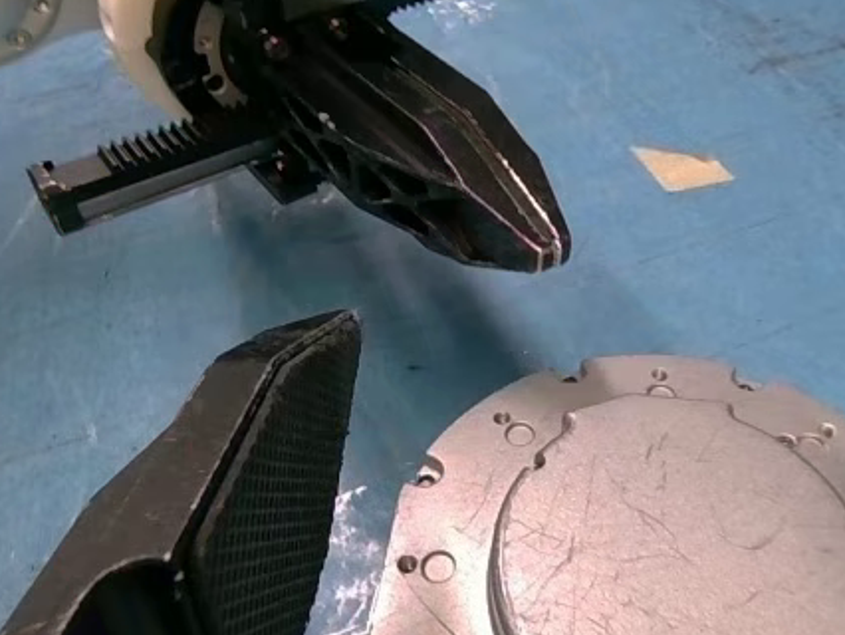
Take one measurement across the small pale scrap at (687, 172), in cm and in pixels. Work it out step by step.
Actual span ~ 3.0 cm
Edges: (645, 168), (732, 177)
Apparent span = sqrt((732 - 645)**2 + (177 - 168)**2) = 87 px
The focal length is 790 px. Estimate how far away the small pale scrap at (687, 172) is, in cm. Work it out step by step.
Depth = focal length * actual span / apparent span = 790 * 3.0 / 87 = 27.2 cm
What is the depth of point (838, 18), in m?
0.363
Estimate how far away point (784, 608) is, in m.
0.099
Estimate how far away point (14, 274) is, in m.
0.243
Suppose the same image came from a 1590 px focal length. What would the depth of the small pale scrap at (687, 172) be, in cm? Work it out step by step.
Depth = focal length * actual span / apparent span = 1590 * 3.0 / 87 = 54.8 cm
